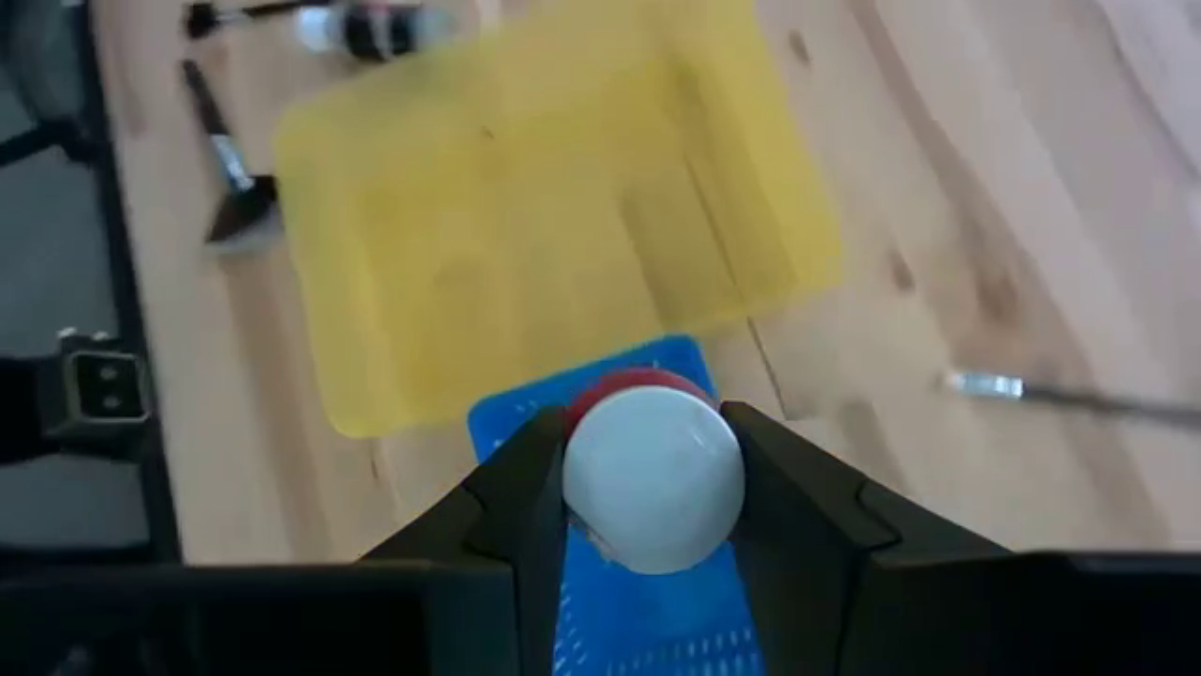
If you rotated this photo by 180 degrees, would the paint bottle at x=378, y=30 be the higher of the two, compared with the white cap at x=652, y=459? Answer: no
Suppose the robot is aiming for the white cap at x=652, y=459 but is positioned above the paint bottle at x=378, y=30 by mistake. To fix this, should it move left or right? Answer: right
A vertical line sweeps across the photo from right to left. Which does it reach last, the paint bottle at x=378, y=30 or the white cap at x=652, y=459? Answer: the paint bottle
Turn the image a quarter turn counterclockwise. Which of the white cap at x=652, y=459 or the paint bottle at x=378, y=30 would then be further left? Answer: the paint bottle
